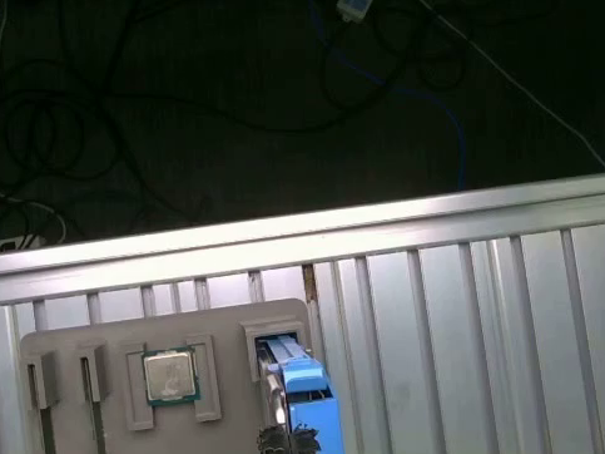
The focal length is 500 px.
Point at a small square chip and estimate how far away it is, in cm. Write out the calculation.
Pixel: (172, 380)
Opposite edges: (168, 350), (174, 402)
Span in pixels = √((174 - 168)² + (402 - 350)²) = 52 px
Real span ≈ 3.6 cm
Distance from the camera = focal length × real span / span in pixels = 500 × 3.6 / 52 = 34.6 cm
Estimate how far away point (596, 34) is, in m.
1.24
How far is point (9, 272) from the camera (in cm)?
36.0
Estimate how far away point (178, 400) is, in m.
0.34
